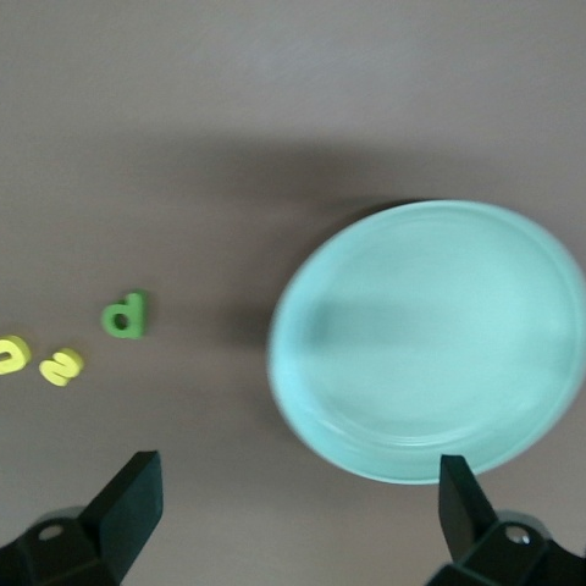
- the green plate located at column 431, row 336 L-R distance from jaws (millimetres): 74 right
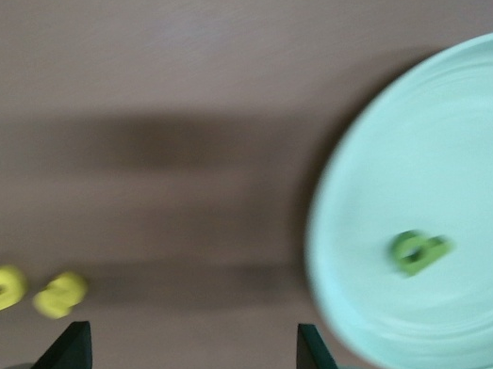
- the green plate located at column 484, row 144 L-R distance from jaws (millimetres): 157 right
